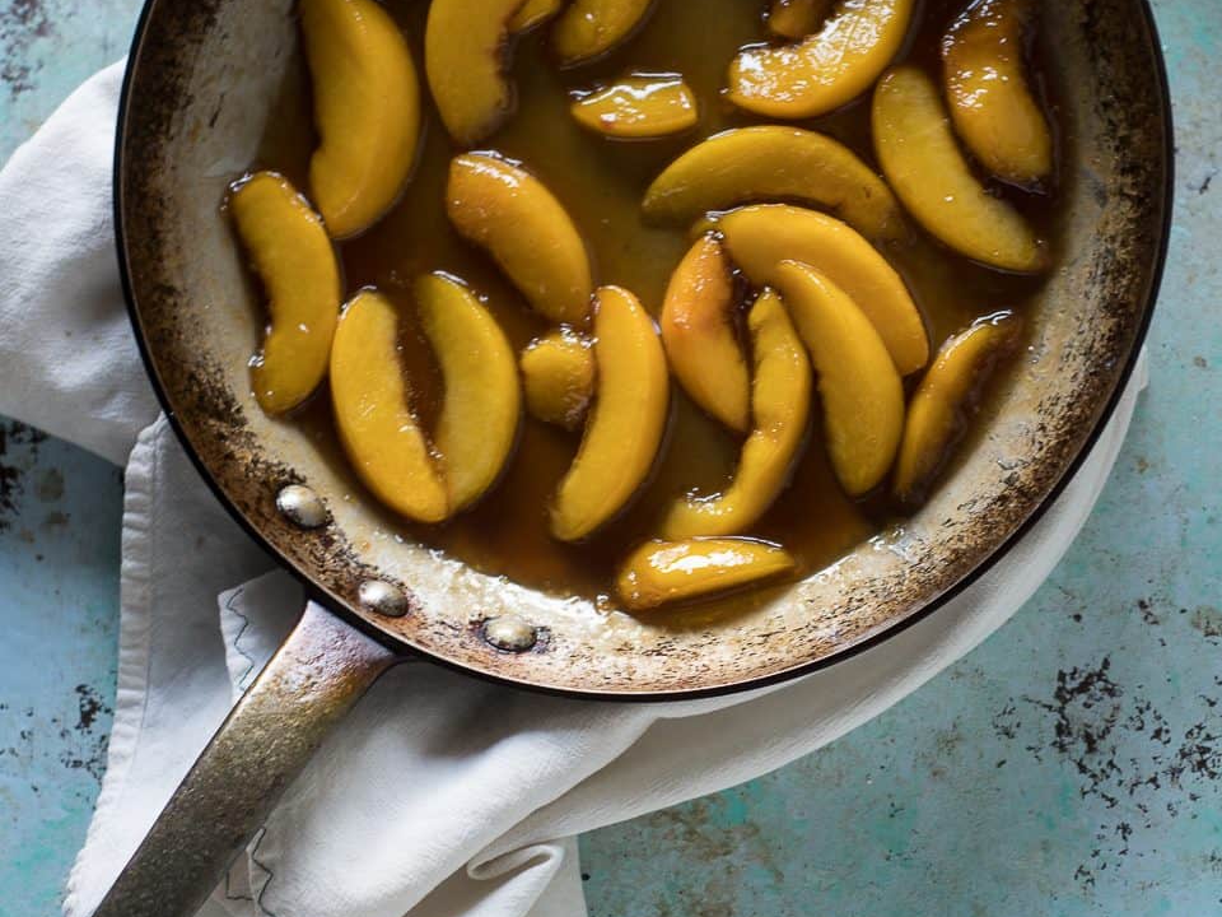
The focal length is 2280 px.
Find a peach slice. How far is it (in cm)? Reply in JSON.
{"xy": [773, 180], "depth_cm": 57.5}
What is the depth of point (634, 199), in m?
0.582
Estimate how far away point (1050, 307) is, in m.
0.582
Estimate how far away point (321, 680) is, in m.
0.532
